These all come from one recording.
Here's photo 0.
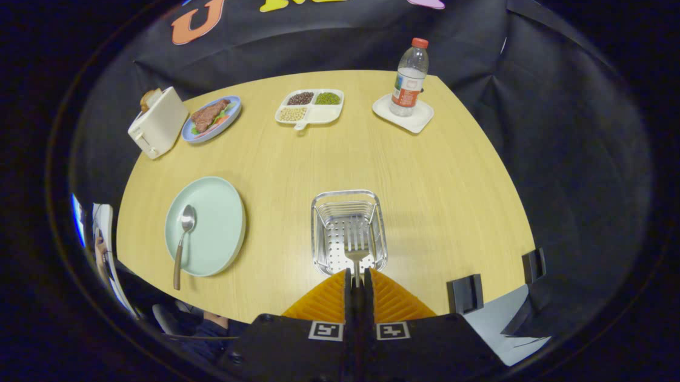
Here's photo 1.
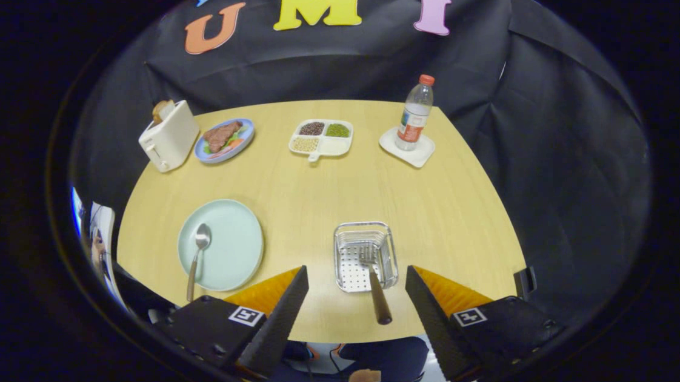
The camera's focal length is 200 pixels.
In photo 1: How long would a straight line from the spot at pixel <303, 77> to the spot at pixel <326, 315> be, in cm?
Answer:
89.7
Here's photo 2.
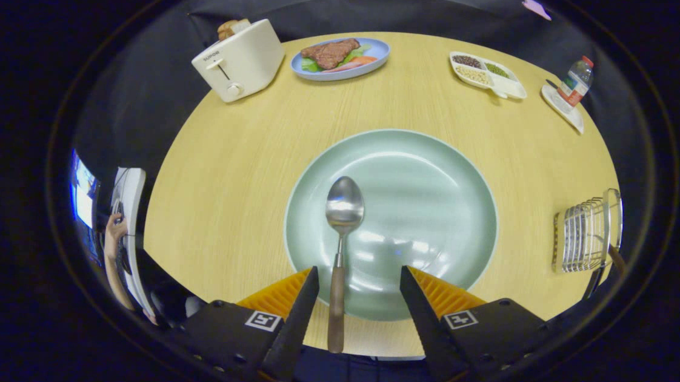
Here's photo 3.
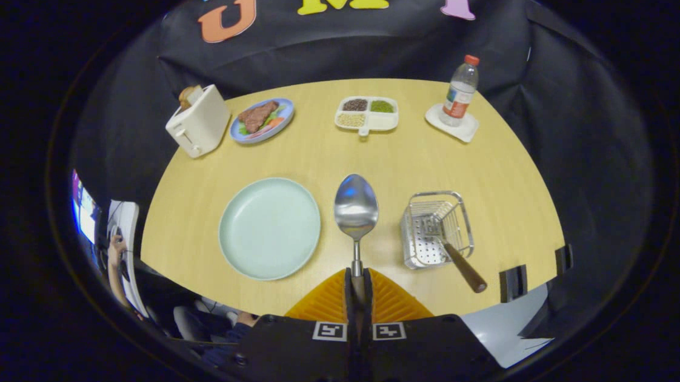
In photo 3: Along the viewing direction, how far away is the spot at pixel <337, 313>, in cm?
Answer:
8.0
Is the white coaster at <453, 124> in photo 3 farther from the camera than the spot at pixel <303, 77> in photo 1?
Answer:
No.
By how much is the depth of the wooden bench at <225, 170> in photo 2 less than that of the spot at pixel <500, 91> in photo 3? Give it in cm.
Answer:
31.3
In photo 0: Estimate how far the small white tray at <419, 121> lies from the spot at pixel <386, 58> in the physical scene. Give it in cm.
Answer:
50.0
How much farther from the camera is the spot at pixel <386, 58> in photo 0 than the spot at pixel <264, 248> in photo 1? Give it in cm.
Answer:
29.6
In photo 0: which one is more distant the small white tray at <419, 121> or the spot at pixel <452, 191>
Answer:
small white tray at <419, 121>
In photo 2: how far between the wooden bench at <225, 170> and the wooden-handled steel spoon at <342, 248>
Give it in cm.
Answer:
21.6
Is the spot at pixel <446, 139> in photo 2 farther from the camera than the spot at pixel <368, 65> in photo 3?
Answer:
No.
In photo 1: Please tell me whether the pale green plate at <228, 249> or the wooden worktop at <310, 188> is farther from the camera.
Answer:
wooden worktop
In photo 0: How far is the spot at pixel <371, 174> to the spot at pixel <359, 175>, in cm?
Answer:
2.2
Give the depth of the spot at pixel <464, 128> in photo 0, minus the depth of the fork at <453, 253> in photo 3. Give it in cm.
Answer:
21.9
